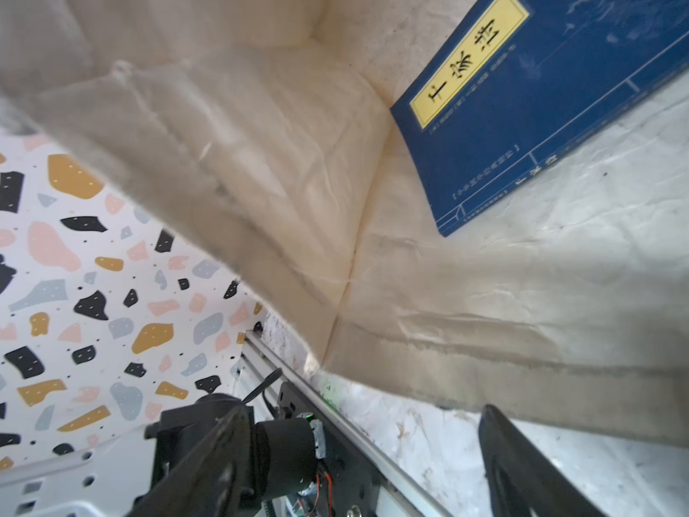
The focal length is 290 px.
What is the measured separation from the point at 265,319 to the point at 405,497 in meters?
0.384

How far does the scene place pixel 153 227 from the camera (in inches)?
19.88

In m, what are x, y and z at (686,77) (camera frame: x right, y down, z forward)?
(0.142, -0.070, 0.110)

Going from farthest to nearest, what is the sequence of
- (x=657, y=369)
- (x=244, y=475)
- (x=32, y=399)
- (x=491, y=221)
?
(x=32, y=399), (x=491, y=221), (x=657, y=369), (x=244, y=475)

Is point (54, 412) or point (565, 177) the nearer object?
point (565, 177)

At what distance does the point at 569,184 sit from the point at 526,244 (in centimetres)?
3.6

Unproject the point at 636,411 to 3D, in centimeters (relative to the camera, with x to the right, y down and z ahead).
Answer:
(13.8, 6.7, 12.7)

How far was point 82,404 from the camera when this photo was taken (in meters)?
0.471

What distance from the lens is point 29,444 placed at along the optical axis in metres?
0.443

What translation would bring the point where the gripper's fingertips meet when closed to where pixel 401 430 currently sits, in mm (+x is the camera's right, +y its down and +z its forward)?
(40, 82, 141)

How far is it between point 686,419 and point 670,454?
16mm

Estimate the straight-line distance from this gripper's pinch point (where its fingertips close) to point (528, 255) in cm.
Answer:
13.0

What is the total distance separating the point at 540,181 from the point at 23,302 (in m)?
0.625

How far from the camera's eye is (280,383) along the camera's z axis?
425 millimetres

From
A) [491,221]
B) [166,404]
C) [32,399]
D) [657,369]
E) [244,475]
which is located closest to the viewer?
[244,475]

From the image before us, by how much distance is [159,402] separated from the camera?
1.717 feet

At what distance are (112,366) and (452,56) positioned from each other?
60.3 cm

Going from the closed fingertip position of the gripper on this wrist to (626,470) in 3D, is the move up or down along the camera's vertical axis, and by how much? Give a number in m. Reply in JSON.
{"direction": "down", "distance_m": 0.042}

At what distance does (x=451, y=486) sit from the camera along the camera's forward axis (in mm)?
193

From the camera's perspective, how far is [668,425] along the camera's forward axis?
11.8cm

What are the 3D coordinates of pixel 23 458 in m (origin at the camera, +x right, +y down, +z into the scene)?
(-0.448, 0.262, 0.440)

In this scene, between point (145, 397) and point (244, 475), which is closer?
point (244, 475)

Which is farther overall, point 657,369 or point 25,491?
point 25,491

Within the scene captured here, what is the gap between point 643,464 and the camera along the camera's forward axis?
12.2 cm

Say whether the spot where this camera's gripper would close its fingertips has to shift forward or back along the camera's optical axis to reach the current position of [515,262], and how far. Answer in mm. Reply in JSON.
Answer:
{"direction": "forward", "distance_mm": 72}

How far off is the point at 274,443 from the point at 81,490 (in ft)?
0.438

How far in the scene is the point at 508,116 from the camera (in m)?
0.166
